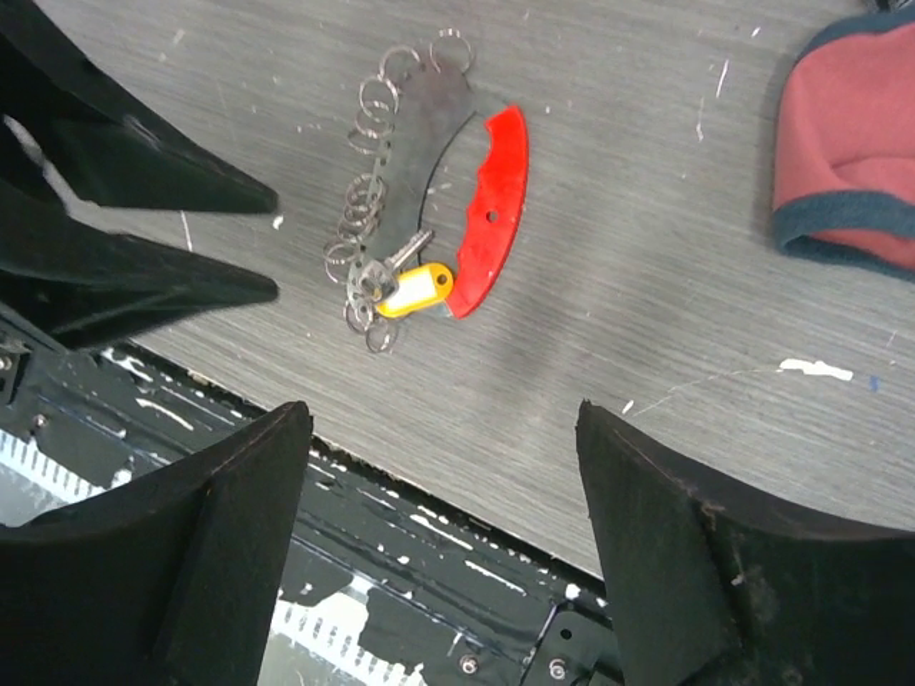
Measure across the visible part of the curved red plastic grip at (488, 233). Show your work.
Actual size ~ 11.2 cm
Edge pixels: (470, 312), (518, 107)
Size in the image = sqrt((518 - 470)**2 + (312 - 107)**2) = 211 px
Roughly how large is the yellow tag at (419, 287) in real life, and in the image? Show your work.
Actual size ~ 4.2 cm
Edge pixels: (383, 301), (452, 276)
Size in the image = sqrt((452 - 383)**2 + (301 - 276)**2) = 73 px
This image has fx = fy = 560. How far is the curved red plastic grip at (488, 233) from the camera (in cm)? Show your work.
Depth = focal length * actual size / size in the image = 560 * 11.2 / 211 = 29.7 cm
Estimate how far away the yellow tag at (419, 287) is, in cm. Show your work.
Depth = focal length * actual size / size in the image = 560 * 4.2 / 73 = 32.2 cm
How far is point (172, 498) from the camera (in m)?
0.083
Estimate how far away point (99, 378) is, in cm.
39.6
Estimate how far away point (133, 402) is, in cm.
39.0
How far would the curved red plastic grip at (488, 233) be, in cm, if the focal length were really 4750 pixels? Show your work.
Depth = focal length * actual size / size in the image = 4750 * 11.2 / 211 = 252.1 cm
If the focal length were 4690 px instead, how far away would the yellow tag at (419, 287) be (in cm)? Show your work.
Depth = focal length * actual size / size in the image = 4690 * 4.2 / 73 = 269.8 cm
